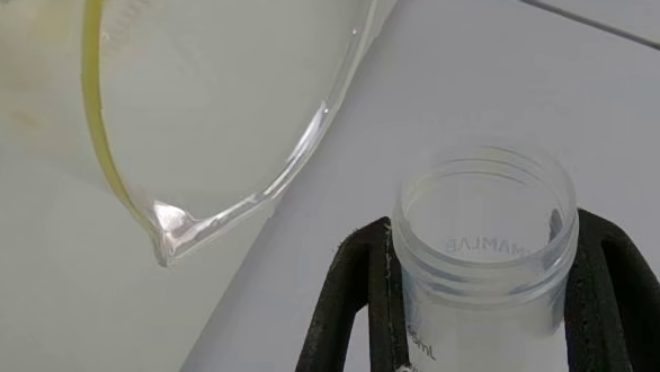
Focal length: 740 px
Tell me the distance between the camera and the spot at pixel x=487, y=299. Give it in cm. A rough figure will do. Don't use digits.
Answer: fifteen centimetres
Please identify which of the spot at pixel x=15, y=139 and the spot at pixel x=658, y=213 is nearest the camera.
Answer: the spot at pixel x=15, y=139
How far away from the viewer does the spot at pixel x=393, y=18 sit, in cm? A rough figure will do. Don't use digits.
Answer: forty-five centimetres
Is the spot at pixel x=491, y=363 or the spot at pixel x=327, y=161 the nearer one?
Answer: the spot at pixel x=491, y=363
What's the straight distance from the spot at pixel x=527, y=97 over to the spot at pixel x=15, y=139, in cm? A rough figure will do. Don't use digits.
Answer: twenty-eight centimetres
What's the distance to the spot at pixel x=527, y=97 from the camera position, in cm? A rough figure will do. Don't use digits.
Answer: forty-one centimetres
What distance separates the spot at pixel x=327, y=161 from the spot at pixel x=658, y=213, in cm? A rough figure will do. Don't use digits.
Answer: eighteen centimetres
